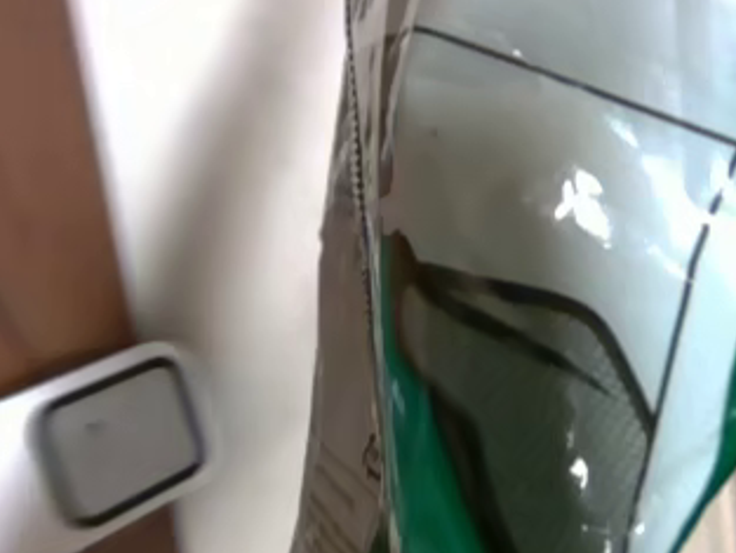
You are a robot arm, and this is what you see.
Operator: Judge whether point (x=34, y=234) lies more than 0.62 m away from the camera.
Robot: No
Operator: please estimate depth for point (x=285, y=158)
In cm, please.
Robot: It's roughly 45.1 cm from the lens.
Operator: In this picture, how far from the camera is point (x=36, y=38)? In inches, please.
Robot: That's 18.7 in.
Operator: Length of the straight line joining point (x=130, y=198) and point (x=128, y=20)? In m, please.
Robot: approx 0.112 m
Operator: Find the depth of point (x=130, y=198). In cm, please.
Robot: 51.7 cm from the camera.
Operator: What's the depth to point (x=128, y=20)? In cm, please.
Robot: 50.4 cm, roughly.
